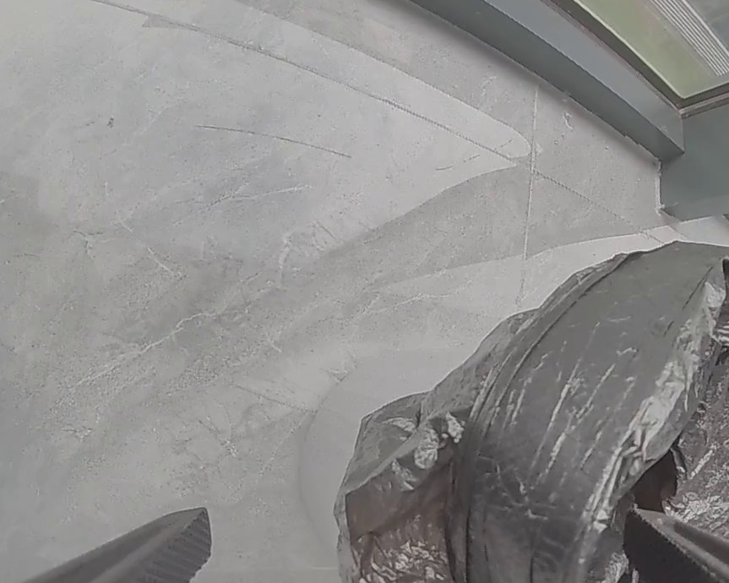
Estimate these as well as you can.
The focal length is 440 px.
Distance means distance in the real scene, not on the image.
Straight-line distance, the point at (416, 205) to the point at (620, 51): 15 inches.
Seen from the camera, the point at (100, 397) lies at a depth of 10 inches.
The point at (584, 259) and the point at (100, 397) sit about 19 inches from each other.
The photo places the point at (538, 6) at a depth of 16 inches.
Of the two, the point at (128, 66) and the point at (584, 259), the one nearest the camera is the point at (128, 66).
